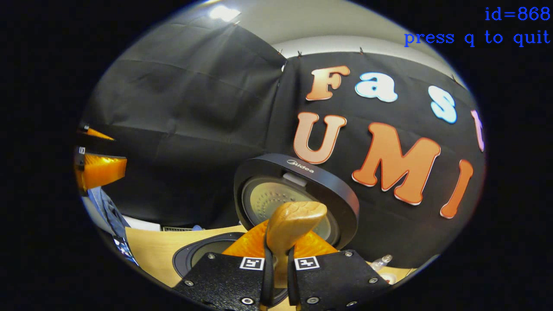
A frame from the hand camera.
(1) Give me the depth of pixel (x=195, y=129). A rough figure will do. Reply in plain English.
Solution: Judging by eye, pixel (x=195, y=129) is 69 centimetres from the camera.
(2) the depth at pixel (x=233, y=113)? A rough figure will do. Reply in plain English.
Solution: From where the picture was taken, pixel (x=233, y=113) is about 79 centimetres away.
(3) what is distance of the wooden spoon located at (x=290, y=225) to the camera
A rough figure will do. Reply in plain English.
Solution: The range from the camera to the wooden spoon located at (x=290, y=225) is 8 centimetres.
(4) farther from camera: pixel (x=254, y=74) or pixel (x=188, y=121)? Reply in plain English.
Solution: Checking pixel (x=254, y=74) against pixel (x=188, y=121), the farther from the camera turns out to be pixel (x=254, y=74).
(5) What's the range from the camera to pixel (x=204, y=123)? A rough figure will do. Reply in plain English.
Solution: The estimated depth of pixel (x=204, y=123) from the camera is 71 centimetres.
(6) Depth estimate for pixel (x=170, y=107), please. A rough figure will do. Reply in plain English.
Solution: The distance between the lens and pixel (x=170, y=107) is 53 centimetres.
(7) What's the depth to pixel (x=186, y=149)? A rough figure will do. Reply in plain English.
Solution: From where the picture was taken, pixel (x=186, y=149) is about 67 centimetres away.
